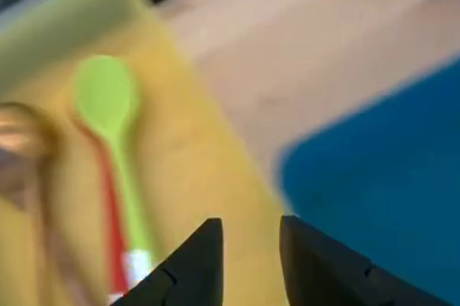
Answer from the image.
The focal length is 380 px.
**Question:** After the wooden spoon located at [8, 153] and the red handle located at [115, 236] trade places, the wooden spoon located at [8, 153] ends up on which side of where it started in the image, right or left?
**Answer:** right

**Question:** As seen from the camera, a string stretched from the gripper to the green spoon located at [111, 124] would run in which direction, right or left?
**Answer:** left

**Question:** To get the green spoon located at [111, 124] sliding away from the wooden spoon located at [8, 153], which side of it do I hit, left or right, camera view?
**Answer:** left

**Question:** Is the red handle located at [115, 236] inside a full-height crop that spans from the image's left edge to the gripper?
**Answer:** yes

